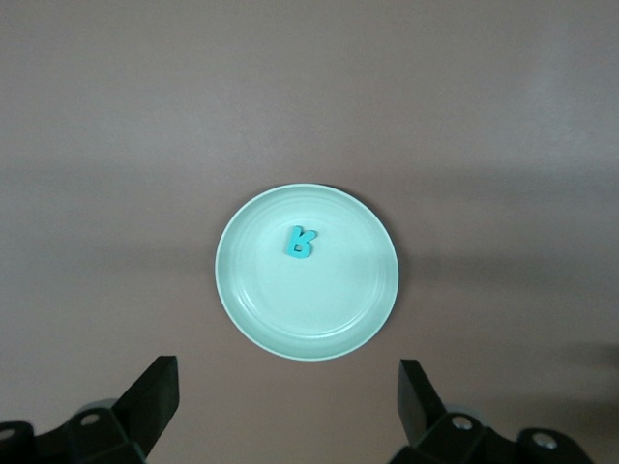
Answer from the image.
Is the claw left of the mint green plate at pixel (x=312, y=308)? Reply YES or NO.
YES
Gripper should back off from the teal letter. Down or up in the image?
down
